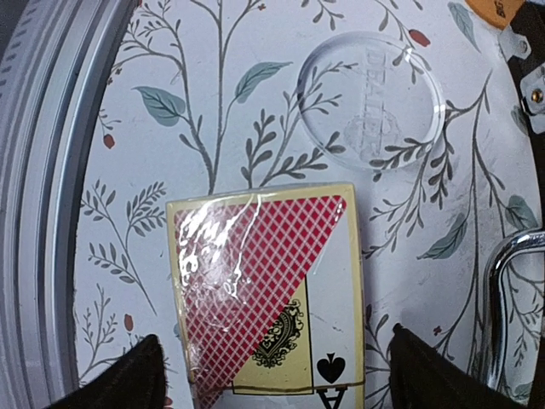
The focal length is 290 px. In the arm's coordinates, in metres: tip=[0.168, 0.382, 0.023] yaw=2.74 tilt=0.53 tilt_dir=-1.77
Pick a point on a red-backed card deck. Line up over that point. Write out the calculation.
Red-backed card deck: at (267, 279)
Spot straight below the gripper: (277, 351)
Error right in the picture ≈ -0.002 m
Error up in the picture ≈ 0.028 m
Picture right, in the arm's axes = (cos(yaw), sin(yaw)) = (cos(2.74), sin(2.74)) = (-0.920, 0.391)
Picture up, in the arm's axes = (-sin(yaw), cos(yaw)) = (-0.391, -0.920)
Move = error right × picture right + error up × picture up = -0.002 × (-0.920, 0.391) + 0.028 × (-0.391, -0.920) = (-0.009, -0.027) m
Goal = tip + move = (0.168, 0.382) + (-0.009, -0.027) = (0.159, 0.355) m
Distance to move = √((-0.009)² + (-0.027)²) = 0.028 m
Lined up to begin with (within 0.02 m)? 0.028 ≥ 0.02, so no
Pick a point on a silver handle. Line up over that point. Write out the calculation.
Silver handle: at (519, 246)
Spot straight below the gripper: (277, 351)
Error right in the picture ≈ 0.096 m
Error up in the picture ≈ 0.033 m
Picture right, in the arm's axes = (cos(yaw), sin(yaw)) = (cos(2.74), sin(2.74)) = (-0.920, 0.391)
Picture up, in the arm's axes = (-sin(yaw), cos(yaw)) = (-0.391, -0.920)
Move = error right × picture right + error up × picture up = 0.096 × (-0.920, 0.391) + 0.033 × (-0.391, -0.920) = (-0.101, 0.007) m
Goal = tip + move = (0.168, 0.382) + (-0.101, 0.007) = (0.067, 0.389) m
Distance to move = √((-0.101)² + 0.007²) = 0.101 m
Lined up to begin with (within 0.02 m)? 0.101 ≥ 0.02, so no
